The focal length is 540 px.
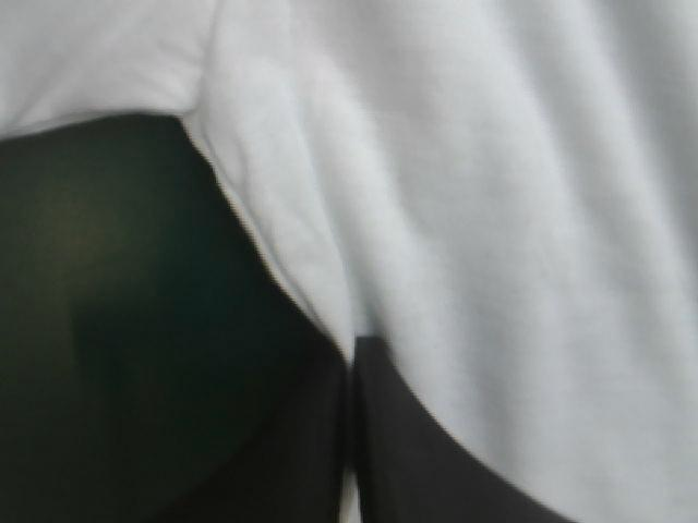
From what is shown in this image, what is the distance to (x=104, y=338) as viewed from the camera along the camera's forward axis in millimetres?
116

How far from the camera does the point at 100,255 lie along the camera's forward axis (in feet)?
0.369

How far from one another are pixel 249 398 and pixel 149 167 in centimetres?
5.5

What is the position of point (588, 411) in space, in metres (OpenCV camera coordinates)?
(0.060, 0.043, 0.133)

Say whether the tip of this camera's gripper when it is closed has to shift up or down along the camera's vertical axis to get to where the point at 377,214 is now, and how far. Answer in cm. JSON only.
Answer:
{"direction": "up", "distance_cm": 3.6}

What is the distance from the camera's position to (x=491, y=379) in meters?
0.129

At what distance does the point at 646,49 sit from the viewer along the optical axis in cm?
11.6

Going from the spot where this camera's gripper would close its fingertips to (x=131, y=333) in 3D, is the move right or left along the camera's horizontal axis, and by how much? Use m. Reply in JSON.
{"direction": "left", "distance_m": 0.047}

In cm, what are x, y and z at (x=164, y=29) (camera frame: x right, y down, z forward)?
(-3.4, -3.9, 10.3)

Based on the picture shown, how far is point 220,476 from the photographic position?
0.068 meters

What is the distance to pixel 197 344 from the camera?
0.389 feet

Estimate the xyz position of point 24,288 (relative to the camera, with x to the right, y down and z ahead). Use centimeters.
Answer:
(-6.6, 1.1, 11.2)

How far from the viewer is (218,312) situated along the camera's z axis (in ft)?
0.385

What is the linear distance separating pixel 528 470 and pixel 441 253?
0.061 meters

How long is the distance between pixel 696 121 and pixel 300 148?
8.7 cm

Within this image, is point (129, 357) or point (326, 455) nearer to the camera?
point (326, 455)

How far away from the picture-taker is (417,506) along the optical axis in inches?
2.37

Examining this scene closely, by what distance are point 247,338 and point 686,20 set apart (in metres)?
0.116

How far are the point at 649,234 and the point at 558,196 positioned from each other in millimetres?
24

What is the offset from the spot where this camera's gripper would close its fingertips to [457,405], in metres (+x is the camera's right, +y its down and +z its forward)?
(0.025, 0.009, 0.009)

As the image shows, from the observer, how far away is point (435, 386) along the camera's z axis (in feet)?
0.417

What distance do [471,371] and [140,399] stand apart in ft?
0.248

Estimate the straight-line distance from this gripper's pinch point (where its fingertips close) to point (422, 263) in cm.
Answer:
3.0
